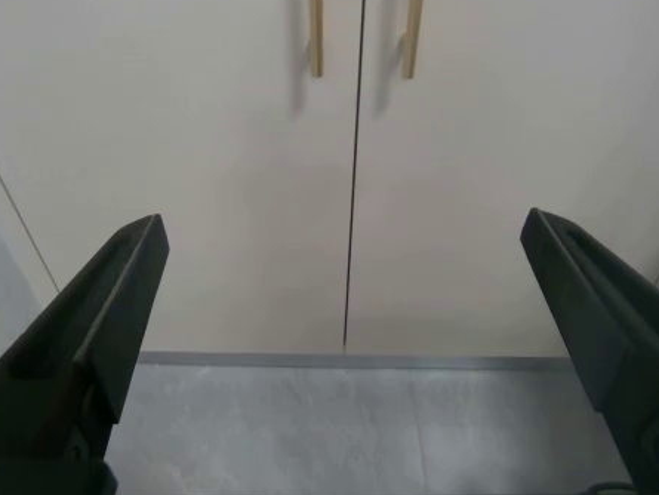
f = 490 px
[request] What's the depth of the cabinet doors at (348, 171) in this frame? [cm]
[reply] 49.0
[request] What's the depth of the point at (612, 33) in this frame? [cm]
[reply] 40.3
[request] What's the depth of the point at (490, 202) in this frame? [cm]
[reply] 52.0
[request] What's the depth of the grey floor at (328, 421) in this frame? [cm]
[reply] 77.0
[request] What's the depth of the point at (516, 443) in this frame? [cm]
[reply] 75.0
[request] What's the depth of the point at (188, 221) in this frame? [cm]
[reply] 53.2
